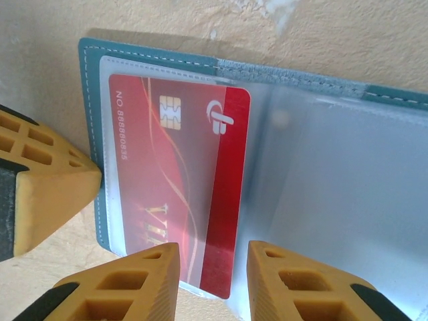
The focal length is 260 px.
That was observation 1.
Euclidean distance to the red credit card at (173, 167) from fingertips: 3.4 centimeters
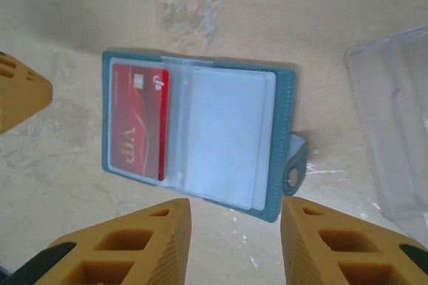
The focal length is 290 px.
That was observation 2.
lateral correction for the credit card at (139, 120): left
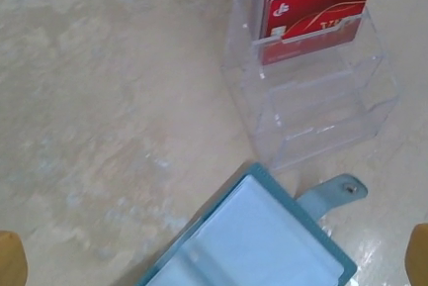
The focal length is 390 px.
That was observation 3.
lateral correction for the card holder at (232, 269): 1.4 centimeters right
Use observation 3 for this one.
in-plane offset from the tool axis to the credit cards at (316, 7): 7.2 centimeters right, 1.5 centimeters up
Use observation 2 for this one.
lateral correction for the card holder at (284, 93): right
